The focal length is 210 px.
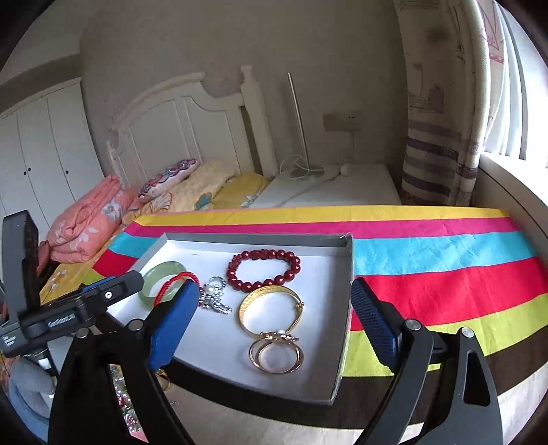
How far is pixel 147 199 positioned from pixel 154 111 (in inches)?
24.61

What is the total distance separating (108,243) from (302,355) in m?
1.149

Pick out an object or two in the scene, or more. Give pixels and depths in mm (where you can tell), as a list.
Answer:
- gold bangle [270,312]
- striped cloth [445,267]: 180 mm
- tray [257,239]: 268 mm

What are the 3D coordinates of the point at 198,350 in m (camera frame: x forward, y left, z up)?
(0.168, 0.074, -0.119)

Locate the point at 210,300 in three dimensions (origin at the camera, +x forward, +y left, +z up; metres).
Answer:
(0.212, 0.071, -0.080)

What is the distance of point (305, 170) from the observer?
92.9 centimetres

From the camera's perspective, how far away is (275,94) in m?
0.849

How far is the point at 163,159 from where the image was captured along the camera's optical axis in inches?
48.52

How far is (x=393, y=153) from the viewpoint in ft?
2.696

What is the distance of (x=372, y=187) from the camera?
686 mm

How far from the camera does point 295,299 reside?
20.1cm

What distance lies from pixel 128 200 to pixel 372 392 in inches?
54.36

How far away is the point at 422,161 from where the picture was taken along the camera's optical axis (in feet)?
1.687

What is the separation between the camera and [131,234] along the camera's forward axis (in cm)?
42.8

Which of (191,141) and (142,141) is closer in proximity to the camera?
(191,141)

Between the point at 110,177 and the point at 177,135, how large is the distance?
0.509m

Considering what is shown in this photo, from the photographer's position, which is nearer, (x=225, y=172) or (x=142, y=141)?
(x=225, y=172)

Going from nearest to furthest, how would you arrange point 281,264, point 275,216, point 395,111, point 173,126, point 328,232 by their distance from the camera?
point 281,264 → point 328,232 → point 275,216 → point 395,111 → point 173,126
